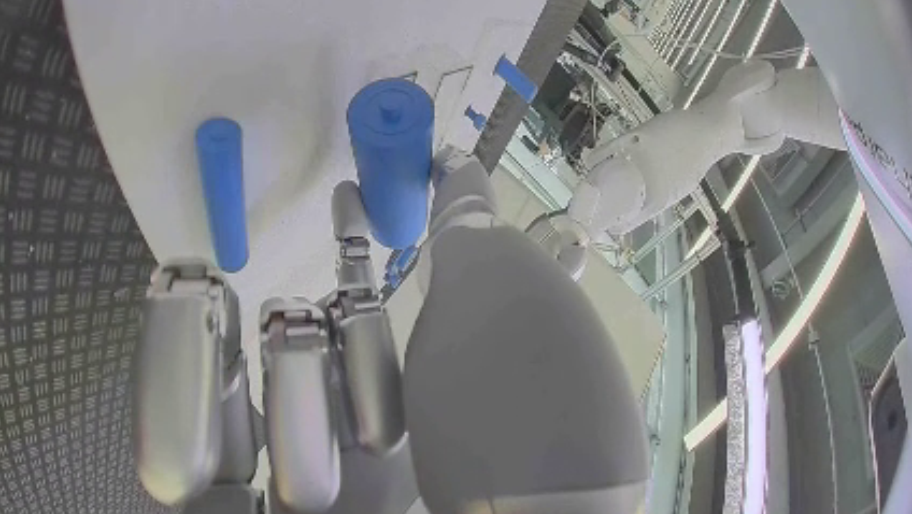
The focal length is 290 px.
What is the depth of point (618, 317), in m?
1.24
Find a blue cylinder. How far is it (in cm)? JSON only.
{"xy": [220, 143], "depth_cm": 7.0}
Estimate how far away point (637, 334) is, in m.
1.19
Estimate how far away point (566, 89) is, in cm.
151.2
